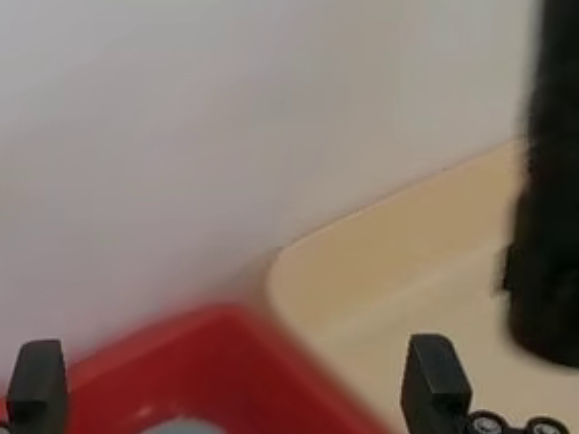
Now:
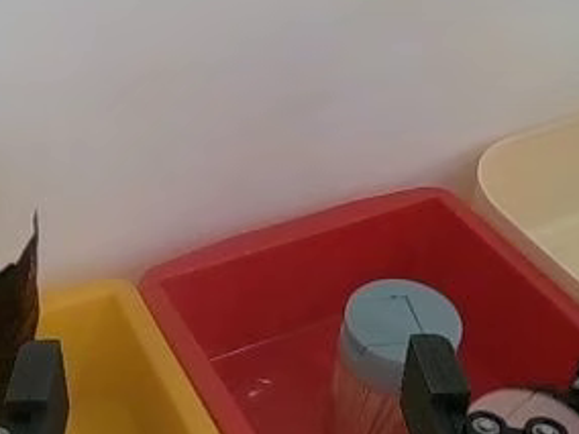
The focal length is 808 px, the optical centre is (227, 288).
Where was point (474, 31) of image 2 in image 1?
[239, 148]
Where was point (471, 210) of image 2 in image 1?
[264, 323]
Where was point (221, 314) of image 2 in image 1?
out of view
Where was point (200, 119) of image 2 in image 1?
out of view
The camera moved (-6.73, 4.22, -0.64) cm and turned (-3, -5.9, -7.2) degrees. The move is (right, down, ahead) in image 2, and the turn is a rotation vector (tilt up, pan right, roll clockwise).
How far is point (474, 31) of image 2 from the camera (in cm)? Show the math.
Match in image 1: (239, 148)
Lens distortion: small
Without the rotation = (239, 148) rotated by (3, 5.9, 7.2) degrees = (344, 111)
Disparity in x = 344 - 474 = -130 px
Pixels from centre = 344 - 227 = 117 px
Depth = (focal length * move right - pixels from centre * move ahead) / disparity = (808 * (-6.73) - 117 * (-0.64)) / (-130) = (-5437.84 - (-74.88)) / (-130) = -5362.96 / (-130) = 41.3 cm
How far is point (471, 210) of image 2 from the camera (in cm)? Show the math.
Match in image 1: (264, 323)
Lens distortion: small
Without the rotation = (264, 323) rotated by (3, 5.9, 7.2) degrees = (346, 291)
Disparity in x = 346 - 471 = -125 px
Pixels from centre = 346 - 227 = 119 px
Depth = (focal length * move right - pixels from centre * move ahead) / disparity = (808 * (-6.73) - 119 * (-0.64)) / (-125) = (-5437.84 - (-76.16)) / (-125) = -5361.68 / (-125) = 42.9 cm
